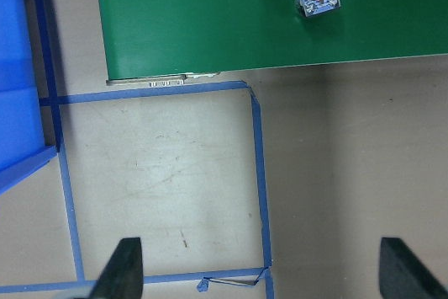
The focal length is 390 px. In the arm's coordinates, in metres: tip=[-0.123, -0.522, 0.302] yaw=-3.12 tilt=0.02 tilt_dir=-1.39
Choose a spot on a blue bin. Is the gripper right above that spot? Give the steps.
Blue bin: at (5, 150)
Spot straight below the gripper: (247, 127)
Offset right in the image ≈ -0.241 m
Offset up in the image ≈ -0.004 m
Image right, in the arm's axes = (cos(yaw), sin(yaw)) = (cos(-3.12), sin(-3.12)) = (-1.000, -0.022)
Image up, in the arm's axes = (-sin(yaw), cos(yaw)) = (0.022, -1.000)
Move = offset right * image right + offset up * image up = -0.241 * (-1.000, -0.022) + (-0.004) * (0.022, -1.000) = (0.241, 0.009) m
Target = tip + move = (-0.123, -0.522) + (0.241, 0.009) = (0.118, -0.513) m
Distance to move = sqrt(0.241^2 + 0.009^2) = 0.241 m
Lined up (within 0.02 m)? 0.241 >= 0.02, so no
